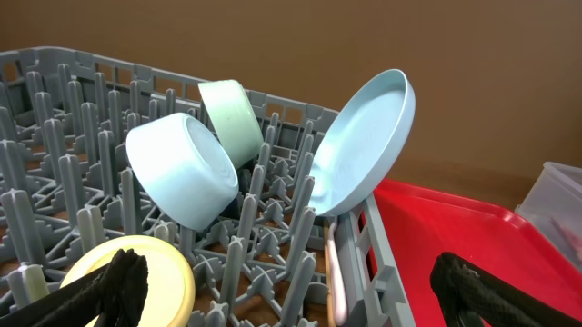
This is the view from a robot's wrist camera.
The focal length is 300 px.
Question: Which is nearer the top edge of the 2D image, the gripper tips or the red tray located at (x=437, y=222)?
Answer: the red tray located at (x=437, y=222)

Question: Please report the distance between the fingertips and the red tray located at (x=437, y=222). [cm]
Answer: 41.5

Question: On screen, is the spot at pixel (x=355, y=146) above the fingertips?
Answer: yes

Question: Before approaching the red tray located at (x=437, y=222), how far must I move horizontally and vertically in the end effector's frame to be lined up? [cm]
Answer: right by 22.0 and down by 20.0

